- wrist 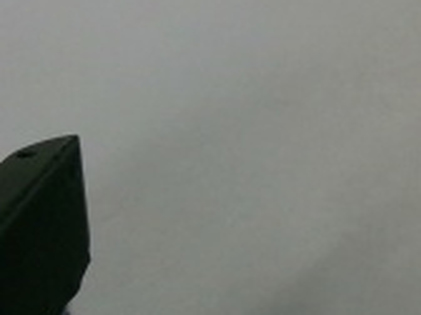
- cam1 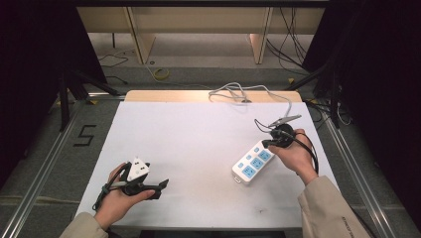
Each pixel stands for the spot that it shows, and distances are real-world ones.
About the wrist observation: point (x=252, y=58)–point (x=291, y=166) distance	0.05m
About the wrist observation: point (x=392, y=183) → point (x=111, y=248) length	0.09m
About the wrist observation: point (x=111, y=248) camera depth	0.17m
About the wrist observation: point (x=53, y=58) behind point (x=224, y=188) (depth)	0.04m
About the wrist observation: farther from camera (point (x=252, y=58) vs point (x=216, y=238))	point (x=252, y=58)
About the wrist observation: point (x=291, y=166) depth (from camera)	0.17m
